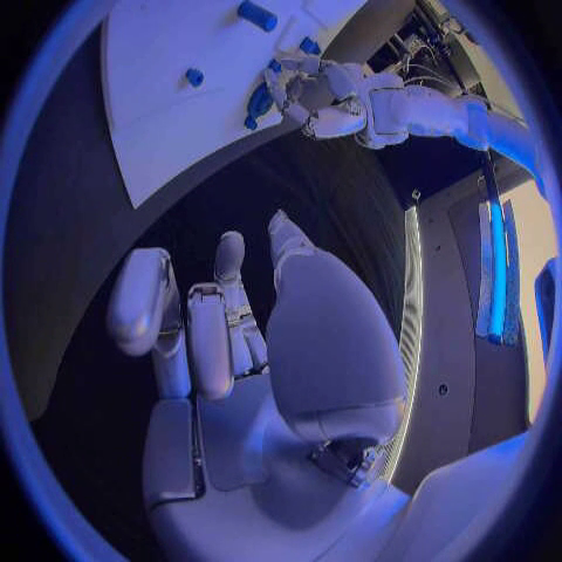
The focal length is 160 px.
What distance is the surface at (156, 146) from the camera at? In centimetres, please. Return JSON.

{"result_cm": 12.3}

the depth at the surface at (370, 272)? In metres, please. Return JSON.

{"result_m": 1.084}

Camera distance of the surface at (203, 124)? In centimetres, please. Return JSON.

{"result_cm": 16.4}

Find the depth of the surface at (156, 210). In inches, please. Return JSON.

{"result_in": 8.8}

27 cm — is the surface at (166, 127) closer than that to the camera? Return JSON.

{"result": true}

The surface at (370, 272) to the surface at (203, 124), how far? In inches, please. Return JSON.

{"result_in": 48.7}

